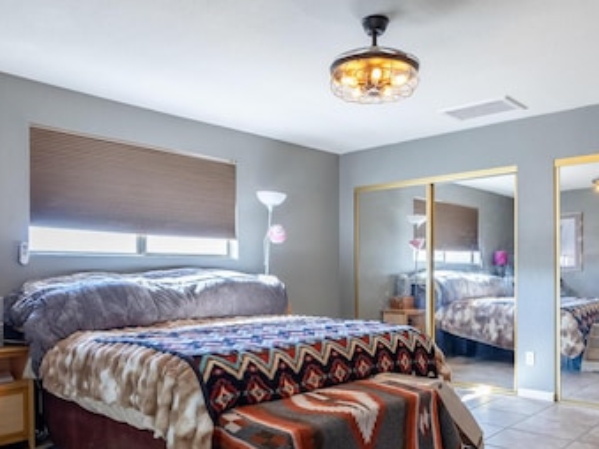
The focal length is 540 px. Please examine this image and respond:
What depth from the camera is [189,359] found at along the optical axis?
2.45m

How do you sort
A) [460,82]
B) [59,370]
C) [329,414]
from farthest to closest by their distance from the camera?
[460,82] → [59,370] → [329,414]

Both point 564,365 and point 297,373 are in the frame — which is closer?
point 297,373

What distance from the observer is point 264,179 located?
18.0ft

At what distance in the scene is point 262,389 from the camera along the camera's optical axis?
8.38ft

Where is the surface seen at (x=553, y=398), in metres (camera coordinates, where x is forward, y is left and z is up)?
(4.34, -2.14, -1.47)

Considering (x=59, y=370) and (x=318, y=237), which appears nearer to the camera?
(x=59, y=370)

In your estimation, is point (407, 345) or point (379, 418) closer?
point (379, 418)

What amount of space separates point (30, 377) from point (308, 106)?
2829 mm

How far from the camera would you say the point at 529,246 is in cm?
466

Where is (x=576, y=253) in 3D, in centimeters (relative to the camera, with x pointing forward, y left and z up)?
(442, -232, -25)

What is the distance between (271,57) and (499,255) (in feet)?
9.19

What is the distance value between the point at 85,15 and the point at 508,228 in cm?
372

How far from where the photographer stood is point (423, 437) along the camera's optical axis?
105 inches

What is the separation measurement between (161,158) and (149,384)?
8.79 feet

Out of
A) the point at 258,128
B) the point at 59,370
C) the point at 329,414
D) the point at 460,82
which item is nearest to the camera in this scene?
the point at 329,414

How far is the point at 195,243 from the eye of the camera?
16.4ft

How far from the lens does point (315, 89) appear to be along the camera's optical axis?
409cm

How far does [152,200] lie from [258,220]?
1.14m

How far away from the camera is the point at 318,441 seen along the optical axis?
86.5 inches

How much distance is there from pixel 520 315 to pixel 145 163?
350 cm

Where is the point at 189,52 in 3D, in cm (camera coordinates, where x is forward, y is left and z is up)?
(346, 66, 104)

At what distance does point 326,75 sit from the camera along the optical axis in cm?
380
